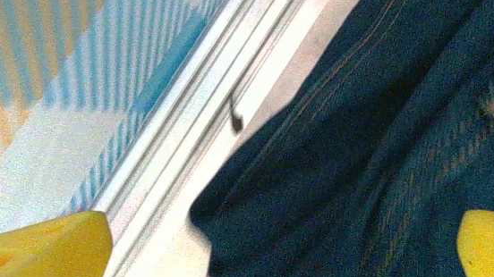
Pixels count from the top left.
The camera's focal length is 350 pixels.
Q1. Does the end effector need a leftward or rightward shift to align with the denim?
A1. Right!

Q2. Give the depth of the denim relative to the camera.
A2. About 0.145m.

